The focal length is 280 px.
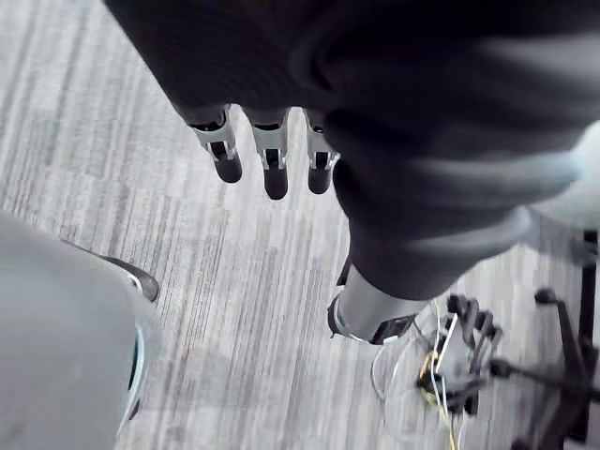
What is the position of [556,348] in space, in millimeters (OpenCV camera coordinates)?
(1049, 475, 1188)

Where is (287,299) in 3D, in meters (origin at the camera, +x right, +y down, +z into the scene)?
(-0.047, 0.154, 0.676)

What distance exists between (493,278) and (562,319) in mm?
304

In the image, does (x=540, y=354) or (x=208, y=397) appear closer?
(x=208, y=397)

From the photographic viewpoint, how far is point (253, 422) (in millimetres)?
644

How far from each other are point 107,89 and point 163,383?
1.818 feet

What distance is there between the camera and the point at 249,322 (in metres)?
0.635

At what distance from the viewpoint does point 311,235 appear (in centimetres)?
70.0

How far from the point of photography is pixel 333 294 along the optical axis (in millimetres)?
734

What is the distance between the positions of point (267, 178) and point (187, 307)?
0.477 metres

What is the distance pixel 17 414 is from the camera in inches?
5.50

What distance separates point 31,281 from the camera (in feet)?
0.478

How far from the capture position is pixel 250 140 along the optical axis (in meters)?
0.621

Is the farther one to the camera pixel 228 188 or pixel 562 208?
pixel 562 208

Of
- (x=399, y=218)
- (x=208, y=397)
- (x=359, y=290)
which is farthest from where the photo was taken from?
(x=208, y=397)

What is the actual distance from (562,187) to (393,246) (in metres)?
0.039

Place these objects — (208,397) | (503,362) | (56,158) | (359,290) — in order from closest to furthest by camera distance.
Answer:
(359,290)
(56,158)
(208,397)
(503,362)

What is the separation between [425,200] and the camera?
6.1cm

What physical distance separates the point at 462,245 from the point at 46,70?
2.179 feet

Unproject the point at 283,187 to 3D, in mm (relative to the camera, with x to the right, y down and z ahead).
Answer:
(-17, -34, 201)

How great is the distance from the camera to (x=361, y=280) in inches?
4.61

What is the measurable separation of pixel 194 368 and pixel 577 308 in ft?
5.025

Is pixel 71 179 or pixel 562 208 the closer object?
pixel 71 179
